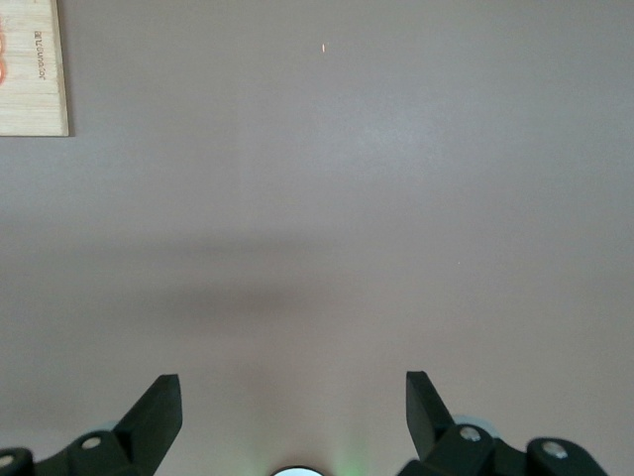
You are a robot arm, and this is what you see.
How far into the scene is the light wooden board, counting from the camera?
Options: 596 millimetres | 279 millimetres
596 millimetres
